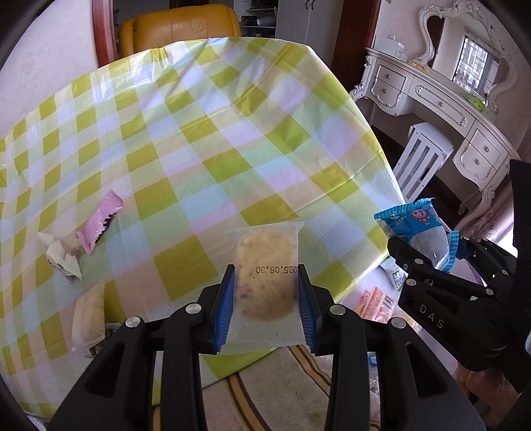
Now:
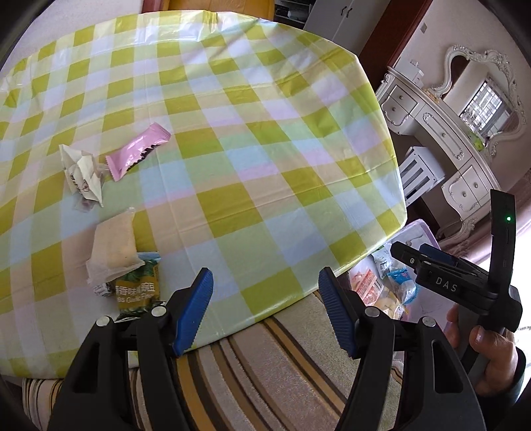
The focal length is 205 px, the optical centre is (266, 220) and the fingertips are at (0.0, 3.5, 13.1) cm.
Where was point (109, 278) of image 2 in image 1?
[88, 346]
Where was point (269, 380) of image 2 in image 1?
out of view
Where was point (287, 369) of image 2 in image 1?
[237, 428]
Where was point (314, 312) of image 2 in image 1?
[280, 368]
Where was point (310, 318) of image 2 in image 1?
[273, 375]
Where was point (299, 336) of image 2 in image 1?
[255, 397]
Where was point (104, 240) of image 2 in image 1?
[79, 315]
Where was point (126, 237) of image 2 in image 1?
[94, 311]
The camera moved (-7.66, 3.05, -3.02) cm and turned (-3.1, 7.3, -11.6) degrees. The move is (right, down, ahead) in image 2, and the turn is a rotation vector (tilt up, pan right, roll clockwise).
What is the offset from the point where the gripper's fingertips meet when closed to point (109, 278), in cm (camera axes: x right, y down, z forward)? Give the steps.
Match in image 1: (88, 346)
Lens distortion: too large to triangulate
Estimated depth ≈ 11.7 cm
Right of the camera ≈ -12.0 cm
Down from the camera ≈ 4.4 cm
From the fingertips = (right, down, depth) − fingertips = (-12.0, 4.4, 11.7) − (0.0, 3.5, 13.1) = (-12.0, 0.9, -1.4) cm
Between the fingers? no
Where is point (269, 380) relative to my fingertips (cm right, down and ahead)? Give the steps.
Match in image 1: out of view, so can't triangulate
Estimated depth ≈ 11.2 cm
Right of the camera ≈ 0.3 cm
Down from the camera ≈ 11.3 cm
From the fingertips = (right, down, depth) − fingertips = (0.3, 11.3, 11.2) − (0.0, 3.5, 13.1) = (0.3, 7.8, -1.9) cm
Between the fingers? no
